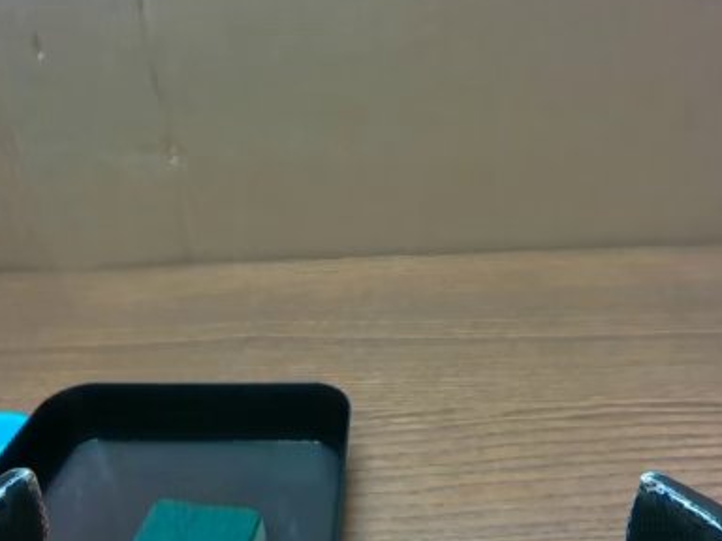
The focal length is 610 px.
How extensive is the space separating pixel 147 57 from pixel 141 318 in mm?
236

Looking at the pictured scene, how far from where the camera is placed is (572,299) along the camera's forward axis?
532 millimetres

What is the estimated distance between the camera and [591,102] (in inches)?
22.59

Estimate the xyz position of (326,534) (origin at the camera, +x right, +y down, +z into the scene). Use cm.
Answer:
(-1.8, 13.6, 31.0)

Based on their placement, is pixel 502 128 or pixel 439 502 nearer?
pixel 439 502

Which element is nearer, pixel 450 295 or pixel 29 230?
pixel 450 295

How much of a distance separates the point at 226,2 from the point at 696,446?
1.597 ft

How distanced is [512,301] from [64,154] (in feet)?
1.462

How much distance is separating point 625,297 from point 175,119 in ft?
1.431

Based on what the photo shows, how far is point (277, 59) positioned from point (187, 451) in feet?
1.158

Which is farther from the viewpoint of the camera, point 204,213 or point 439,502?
point 204,213

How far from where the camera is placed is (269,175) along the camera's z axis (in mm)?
599

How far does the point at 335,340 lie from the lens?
0.486 m

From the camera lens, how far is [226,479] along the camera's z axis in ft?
1.135

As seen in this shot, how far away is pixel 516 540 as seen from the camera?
12.04 inches

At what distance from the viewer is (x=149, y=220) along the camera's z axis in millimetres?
619

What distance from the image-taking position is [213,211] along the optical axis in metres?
0.615

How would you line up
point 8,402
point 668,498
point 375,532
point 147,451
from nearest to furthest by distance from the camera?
point 668,498, point 375,532, point 147,451, point 8,402

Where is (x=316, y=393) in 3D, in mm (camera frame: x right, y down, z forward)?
(-26, 73, 358)

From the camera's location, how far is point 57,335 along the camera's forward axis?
0.513m

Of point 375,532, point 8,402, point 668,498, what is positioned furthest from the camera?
point 8,402

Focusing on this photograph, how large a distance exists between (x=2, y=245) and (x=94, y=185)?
0.132 meters

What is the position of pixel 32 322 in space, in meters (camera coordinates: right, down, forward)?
(-0.297, 0.047, 0.536)
